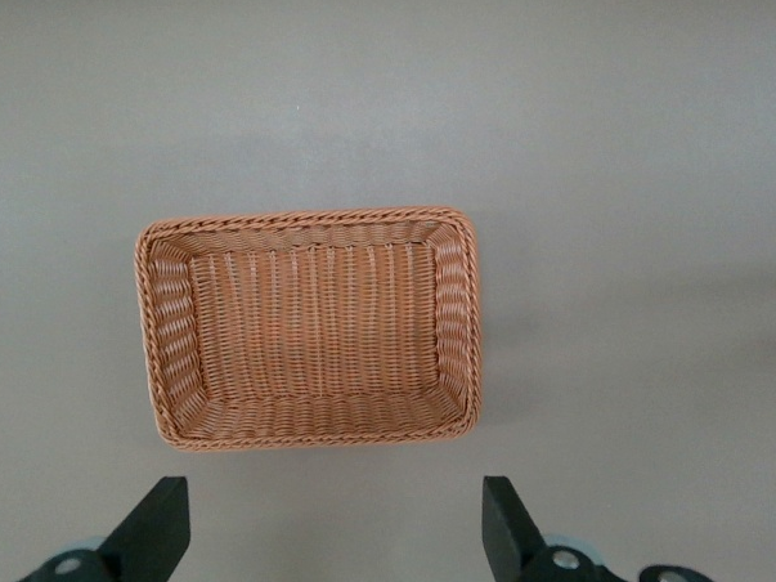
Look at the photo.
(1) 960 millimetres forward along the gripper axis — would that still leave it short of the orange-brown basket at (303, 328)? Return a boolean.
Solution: False
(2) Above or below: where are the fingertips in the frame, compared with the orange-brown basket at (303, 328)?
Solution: Below
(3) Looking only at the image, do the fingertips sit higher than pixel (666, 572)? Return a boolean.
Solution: True
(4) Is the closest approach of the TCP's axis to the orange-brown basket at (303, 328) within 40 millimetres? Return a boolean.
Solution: False
